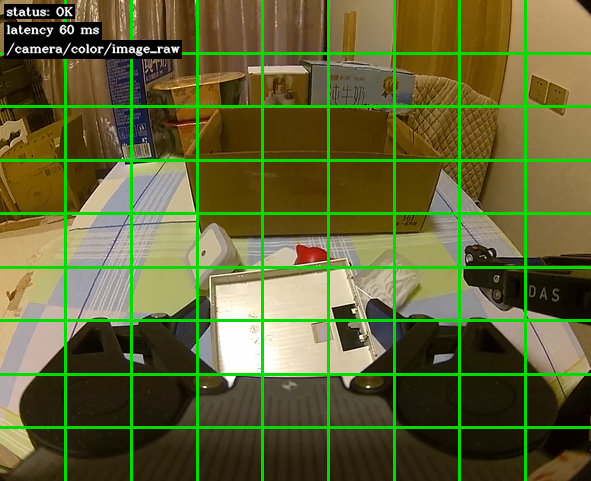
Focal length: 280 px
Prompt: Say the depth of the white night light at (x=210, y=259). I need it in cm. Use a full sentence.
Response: The image puts the white night light at (x=210, y=259) at a depth of 29.3 centimeters.

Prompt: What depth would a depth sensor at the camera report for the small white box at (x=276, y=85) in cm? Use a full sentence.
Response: The z-distance from the camera to the small white box at (x=276, y=85) is 53.2 centimeters.

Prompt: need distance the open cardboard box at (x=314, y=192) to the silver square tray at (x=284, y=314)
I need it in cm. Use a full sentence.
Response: In the real scene, the open cardboard box at (x=314, y=192) and the silver square tray at (x=284, y=314) are separated by 21.5 centimeters, point to point.

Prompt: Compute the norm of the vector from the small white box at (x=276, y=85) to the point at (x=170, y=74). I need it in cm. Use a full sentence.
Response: Going straight from the small white box at (x=276, y=85) to the point at (x=170, y=74) covers 31.4 centimeters.

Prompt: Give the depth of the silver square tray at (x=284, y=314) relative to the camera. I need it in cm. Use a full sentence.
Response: The depth of the silver square tray at (x=284, y=314) is 15.0 centimeters.

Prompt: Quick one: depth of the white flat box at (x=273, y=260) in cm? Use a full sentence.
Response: The distance between the lens and the white flat box at (x=273, y=260) is 32.9 centimeters.

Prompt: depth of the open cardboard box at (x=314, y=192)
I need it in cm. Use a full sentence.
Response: Seen from the camera, the open cardboard box at (x=314, y=192) lies at a depth of 34.0 centimeters.

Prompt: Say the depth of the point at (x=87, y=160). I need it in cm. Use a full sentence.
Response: In camera coordinates, the point at (x=87, y=160) has a depth of 102.1 centimeters.

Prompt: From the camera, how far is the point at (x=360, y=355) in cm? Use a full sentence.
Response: In camera coordinates, the point at (x=360, y=355) has a depth of 13.2 centimeters.

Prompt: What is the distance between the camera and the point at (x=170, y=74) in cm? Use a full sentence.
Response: The estimated depth of the point at (x=170, y=74) from the camera is 59.3 centimeters.

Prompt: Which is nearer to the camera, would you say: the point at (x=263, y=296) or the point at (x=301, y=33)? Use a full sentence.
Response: Of the point at (x=301, y=33) and the point at (x=263, y=296), the one nearer the lens is the point at (x=263, y=296).

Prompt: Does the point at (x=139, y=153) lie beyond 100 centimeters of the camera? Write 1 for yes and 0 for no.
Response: 0

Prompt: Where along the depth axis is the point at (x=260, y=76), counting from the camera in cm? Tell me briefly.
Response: The point at (x=260, y=76) is at a depth of 51.2 centimeters.

